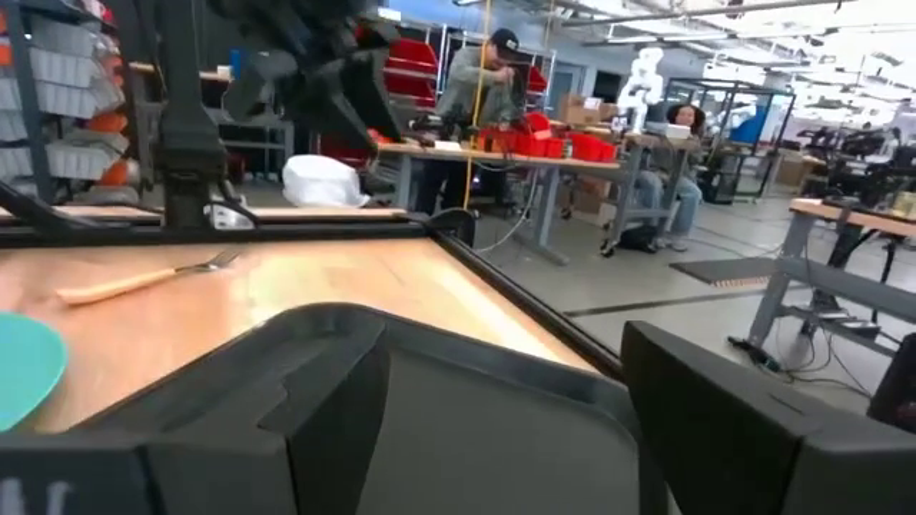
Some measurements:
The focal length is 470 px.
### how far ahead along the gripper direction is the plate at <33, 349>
19.8cm

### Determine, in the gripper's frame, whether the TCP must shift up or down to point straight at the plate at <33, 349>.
Down

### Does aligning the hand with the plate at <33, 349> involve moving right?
No

